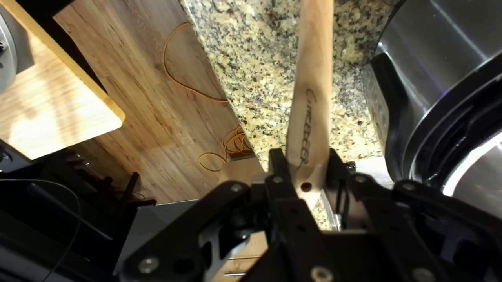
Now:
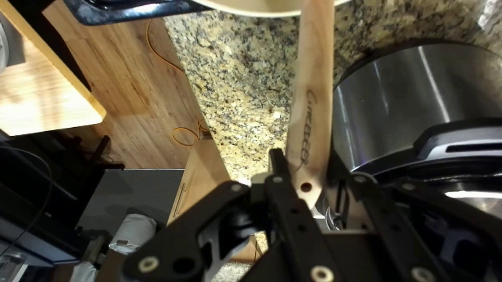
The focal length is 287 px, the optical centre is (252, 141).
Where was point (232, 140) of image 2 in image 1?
[266, 128]
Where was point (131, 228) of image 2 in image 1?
hidden
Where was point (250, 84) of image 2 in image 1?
[279, 51]
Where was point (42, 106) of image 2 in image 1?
[58, 117]
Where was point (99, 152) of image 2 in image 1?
[129, 190]
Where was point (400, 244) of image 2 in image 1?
on the gripper
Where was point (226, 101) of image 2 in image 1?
[254, 79]
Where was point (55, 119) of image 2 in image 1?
[73, 131]
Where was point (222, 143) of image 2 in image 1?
[254, 135]
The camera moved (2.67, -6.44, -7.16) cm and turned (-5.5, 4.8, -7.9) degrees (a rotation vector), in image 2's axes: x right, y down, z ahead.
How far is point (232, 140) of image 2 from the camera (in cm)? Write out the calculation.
Match in image 1: (266, 128)
Lens distortion: small
Without the rotation = (266, 128) rotated by (5.5, -4.8, 7.9) degrees = (246, 101)
Shift in y = 101 − 140 = -39 px
Pixels from centre = 101 − 141 = -40 px
Depth = (focal length × move down − pixels from centre × move ahead) / shift = (287 × (-6.44) − (-40) × (-7.16)) / (-39) = (-1848.28 − 286.4) / (-39) = -2134.68 / (-39) = 54.7 cm
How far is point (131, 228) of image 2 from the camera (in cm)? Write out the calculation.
Match in image 1: hidden, so can't triangulate
Depth by eye ≈ 306.2 cm
